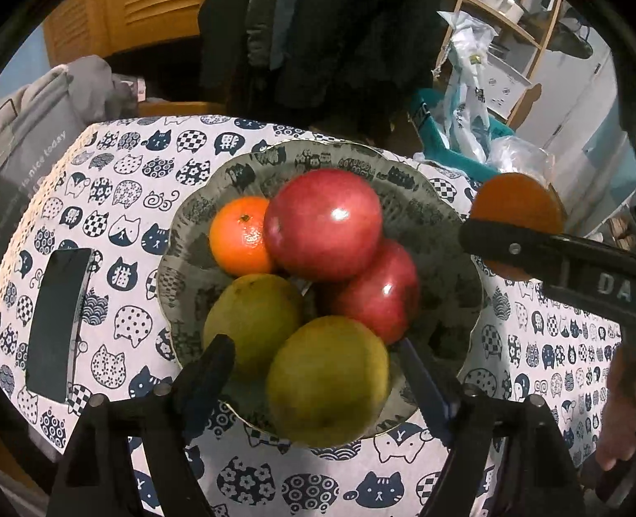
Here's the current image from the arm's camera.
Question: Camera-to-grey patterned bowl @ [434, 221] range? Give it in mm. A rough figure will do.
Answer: ~220 mm

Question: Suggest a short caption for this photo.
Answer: Robot gripper approaching a bowl of fruit

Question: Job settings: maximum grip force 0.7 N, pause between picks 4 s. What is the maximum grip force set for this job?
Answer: The maximum grip force is set to 0.7 N.

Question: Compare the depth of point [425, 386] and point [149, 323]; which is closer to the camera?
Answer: Point [425, 386]

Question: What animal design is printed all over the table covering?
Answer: Cartoon cats

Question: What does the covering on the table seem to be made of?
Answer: It seems to be made of printed fabric.

